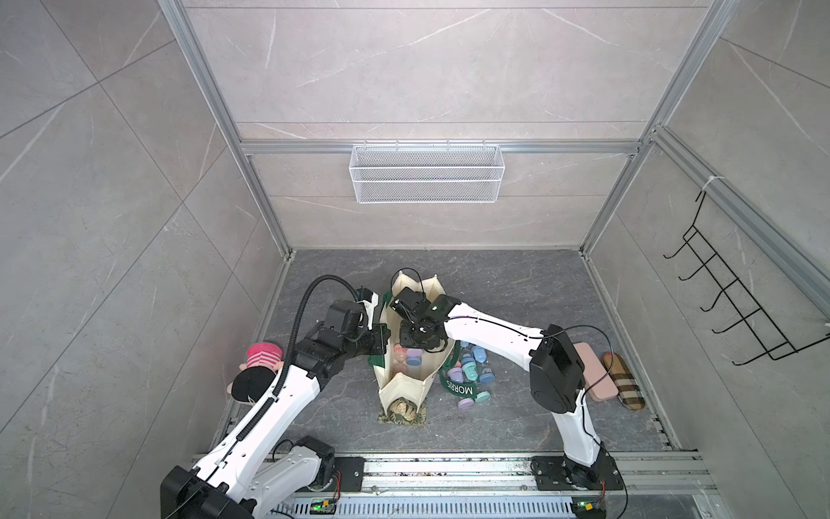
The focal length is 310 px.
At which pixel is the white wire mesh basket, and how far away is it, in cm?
(397, 179), 89.9 cm
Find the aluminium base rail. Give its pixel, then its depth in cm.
(382, 484), 74.3 cm
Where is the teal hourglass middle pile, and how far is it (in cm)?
(468, 367), 89.1 cm
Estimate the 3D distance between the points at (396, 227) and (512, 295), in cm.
49.3
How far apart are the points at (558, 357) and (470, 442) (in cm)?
39.0
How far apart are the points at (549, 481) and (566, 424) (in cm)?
26.2
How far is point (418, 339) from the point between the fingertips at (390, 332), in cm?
8.1
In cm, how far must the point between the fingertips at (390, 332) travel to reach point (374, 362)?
9.7
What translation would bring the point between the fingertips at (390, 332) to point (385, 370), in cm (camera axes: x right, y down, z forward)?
-0.4, 7.4, -6.7
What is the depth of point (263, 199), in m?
1.06
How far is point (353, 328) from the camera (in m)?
0.61
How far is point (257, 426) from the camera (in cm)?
44.6
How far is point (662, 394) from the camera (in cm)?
90.8
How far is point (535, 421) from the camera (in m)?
0.83
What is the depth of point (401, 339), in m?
0.78
